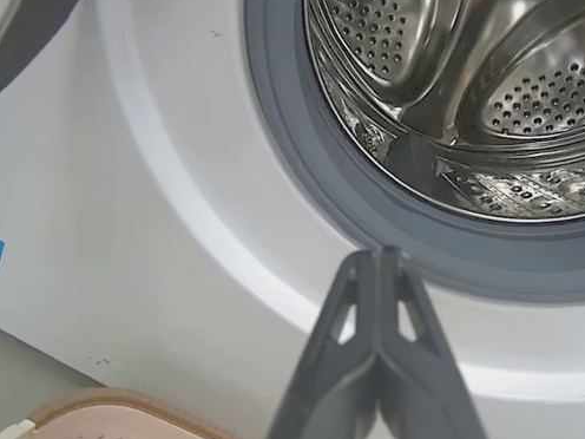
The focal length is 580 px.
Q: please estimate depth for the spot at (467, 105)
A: 72.1 centimeters
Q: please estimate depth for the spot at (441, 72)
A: 70.8 centimeters
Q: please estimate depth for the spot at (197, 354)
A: 49.1 centimeters
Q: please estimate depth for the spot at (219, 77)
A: 36.6 centimeters
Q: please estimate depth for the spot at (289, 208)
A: 40.6 centimeters
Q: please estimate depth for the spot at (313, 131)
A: 36.9 centimeters
